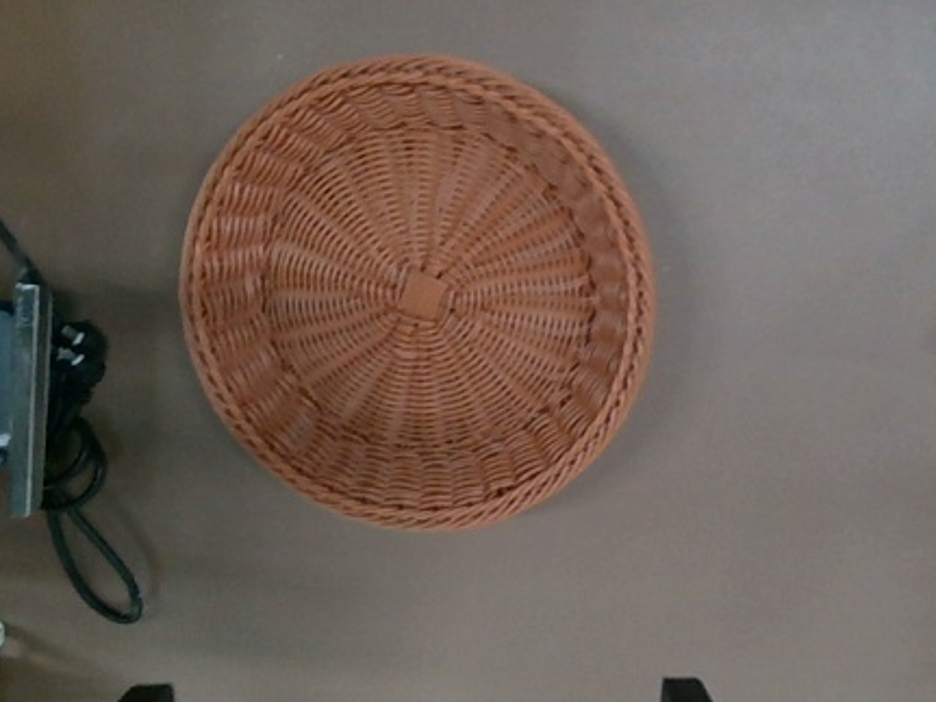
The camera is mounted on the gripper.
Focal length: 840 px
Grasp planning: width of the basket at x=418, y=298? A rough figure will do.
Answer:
11 inches
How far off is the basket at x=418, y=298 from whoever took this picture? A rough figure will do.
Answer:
22 inches
